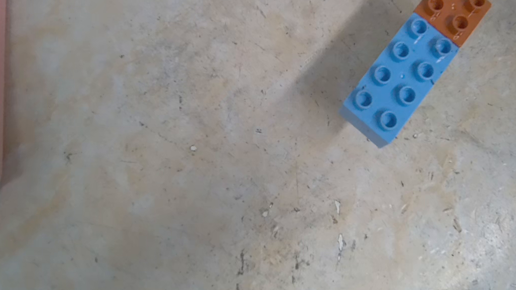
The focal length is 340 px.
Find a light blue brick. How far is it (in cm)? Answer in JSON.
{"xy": [400, 79], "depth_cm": 17.6}
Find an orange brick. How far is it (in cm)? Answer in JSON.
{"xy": [453, 8], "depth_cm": 18.4}
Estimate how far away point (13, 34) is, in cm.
23.8
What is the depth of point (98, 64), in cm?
23.4
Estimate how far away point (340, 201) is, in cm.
21.9
